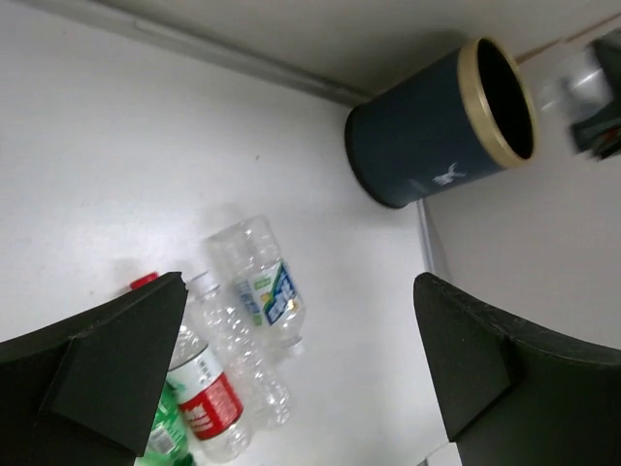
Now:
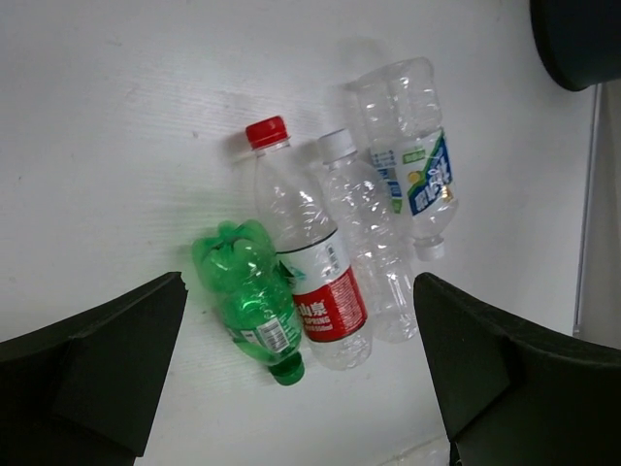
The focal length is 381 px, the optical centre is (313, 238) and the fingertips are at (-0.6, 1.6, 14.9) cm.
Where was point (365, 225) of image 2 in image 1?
[230, 339]
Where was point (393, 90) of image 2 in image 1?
[242, 239]
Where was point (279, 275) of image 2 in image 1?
[165, 390]
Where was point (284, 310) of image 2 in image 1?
[169, 417]
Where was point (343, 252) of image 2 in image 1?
[215, 363]
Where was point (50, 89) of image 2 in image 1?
out of view
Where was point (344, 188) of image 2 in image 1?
[210, 315]
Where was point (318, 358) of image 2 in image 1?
[210, 457]
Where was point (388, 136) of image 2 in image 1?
[244, 270]
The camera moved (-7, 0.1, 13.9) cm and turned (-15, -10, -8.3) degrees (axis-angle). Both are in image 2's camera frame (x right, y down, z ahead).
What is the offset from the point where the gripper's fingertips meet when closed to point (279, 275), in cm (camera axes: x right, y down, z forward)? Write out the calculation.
Match in image 1: (165, 390)
Lens distortion: too large to triangulate
Estimated depth ≈ 30.2 cm
Right of the camera = (x - centre x) × depth / focal length = (279 - 313) × 30.2 / 381 = -2.7 cm
Down from the camera = (y - centre y) × depth / focal length = (275 - 238) × 30.2 / 381 = 2.9 cm
From the fingertips = (right, down, depth) - fingertips = (-2.7, 2.9, 30.2) - (-0.6, 1.6, 14.9) = (-2.1, 1.3, 15.3) cm
Between the fingers? no
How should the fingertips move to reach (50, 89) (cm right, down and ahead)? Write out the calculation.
Match in image 1: out of view, so can't triangulate
Estimated depth ≈ 25.4 cm
Right of the camera ≈ -17.8 cm
Down from the camera ≈ -10.1 cm
From the fingertips = (right, down, depth) - fingertips = (-17.8, -10.1, 25.4) - (-0.6, 1.6, 14.9) = (-17.2, -11.7, 10.5) cm
Between the fingers? no
